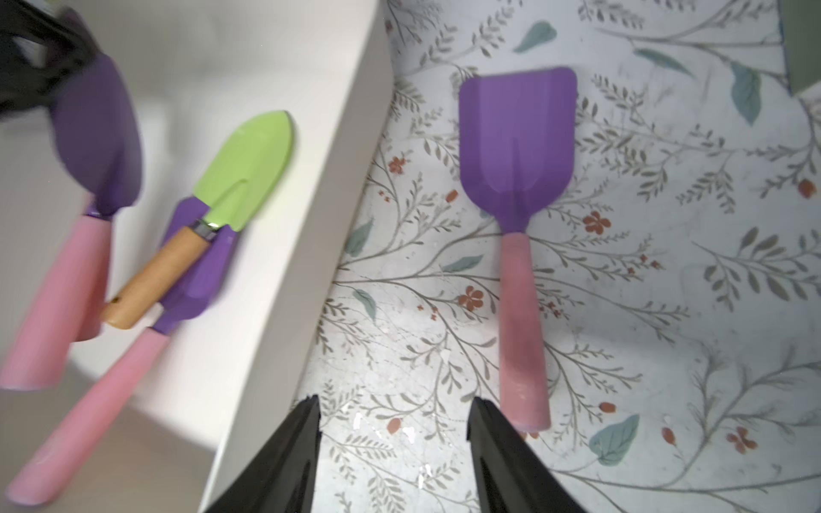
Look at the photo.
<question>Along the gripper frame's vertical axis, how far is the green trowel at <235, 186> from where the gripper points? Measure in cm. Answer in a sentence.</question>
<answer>In the gripper's frame, the vertical correction needed to align with the green trowel at <235, 186> is 2.8 cm up.</answer>
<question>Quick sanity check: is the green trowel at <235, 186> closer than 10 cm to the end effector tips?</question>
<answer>nope</answer>
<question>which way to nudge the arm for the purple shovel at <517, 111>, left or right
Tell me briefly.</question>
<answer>From what I can see, right.</answer>
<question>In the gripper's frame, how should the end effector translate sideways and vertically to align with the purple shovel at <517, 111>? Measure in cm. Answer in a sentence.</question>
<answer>The gripper should go 7.7 cm to the right and 8.1 cm up.</answer>
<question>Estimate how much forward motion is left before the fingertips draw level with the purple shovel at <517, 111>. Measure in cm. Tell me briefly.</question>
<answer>14.6 cm.</answer>
